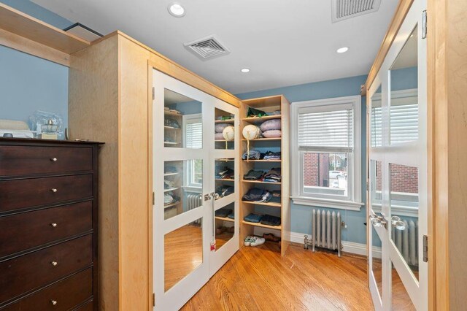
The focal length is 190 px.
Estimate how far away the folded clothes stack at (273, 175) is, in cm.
291.1
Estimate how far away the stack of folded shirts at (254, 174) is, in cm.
303.1
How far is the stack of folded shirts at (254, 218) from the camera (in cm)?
298.2
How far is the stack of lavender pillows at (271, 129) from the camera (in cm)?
286.3
